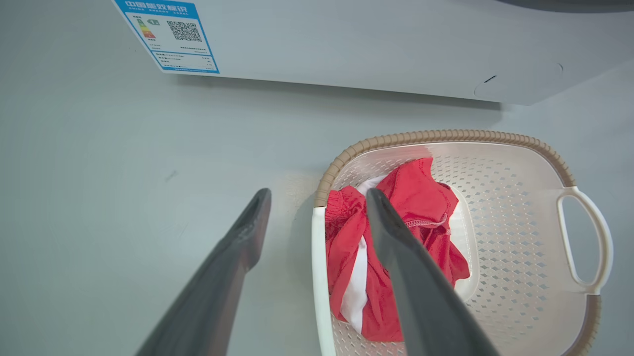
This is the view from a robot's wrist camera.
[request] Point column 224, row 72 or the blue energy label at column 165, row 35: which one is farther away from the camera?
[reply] point column 224, row 72
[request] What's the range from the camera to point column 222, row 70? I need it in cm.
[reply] 29.4cm
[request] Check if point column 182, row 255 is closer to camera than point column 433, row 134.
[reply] no
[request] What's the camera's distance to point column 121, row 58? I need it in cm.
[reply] 32.0cm
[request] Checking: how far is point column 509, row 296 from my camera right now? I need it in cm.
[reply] 29.3cm
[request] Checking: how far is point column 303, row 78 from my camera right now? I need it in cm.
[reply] 31.5cm
